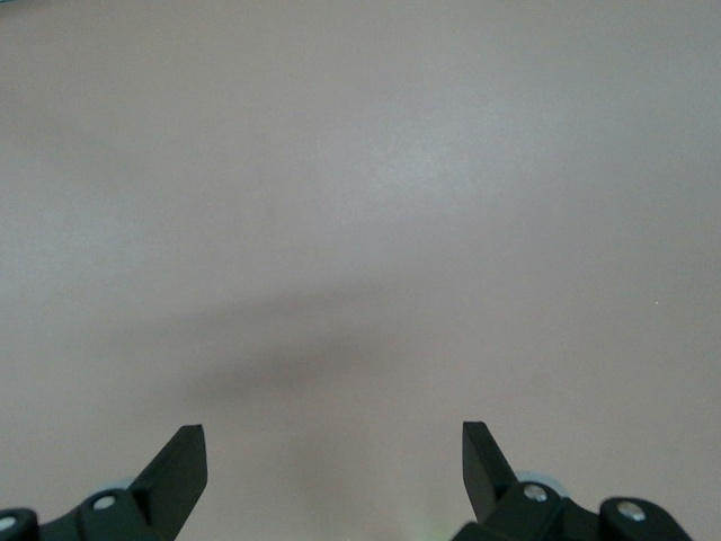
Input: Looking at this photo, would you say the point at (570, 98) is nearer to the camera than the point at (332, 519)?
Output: Yes
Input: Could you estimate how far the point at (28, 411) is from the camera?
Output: 681mm
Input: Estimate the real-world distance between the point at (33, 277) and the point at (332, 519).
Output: 596mm
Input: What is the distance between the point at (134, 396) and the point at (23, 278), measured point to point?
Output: 244mm
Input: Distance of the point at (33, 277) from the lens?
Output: 655mm
